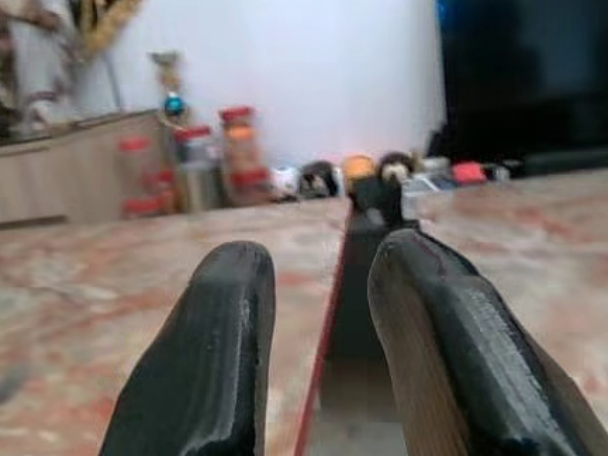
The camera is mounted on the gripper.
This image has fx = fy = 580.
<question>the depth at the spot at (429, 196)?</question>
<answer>0.92m</answer>
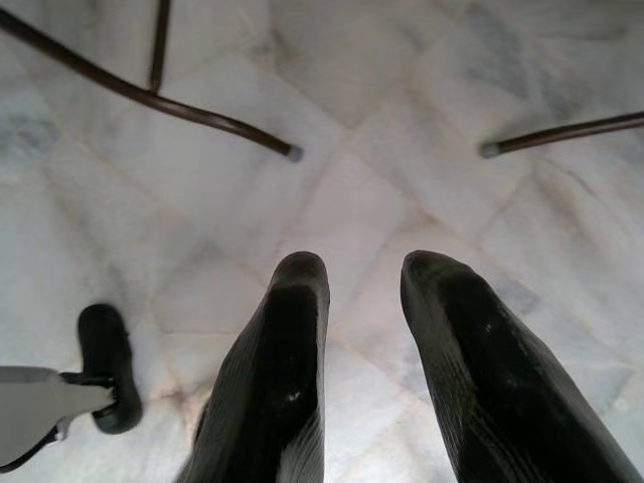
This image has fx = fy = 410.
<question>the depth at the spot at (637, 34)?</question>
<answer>0.86m</answer>
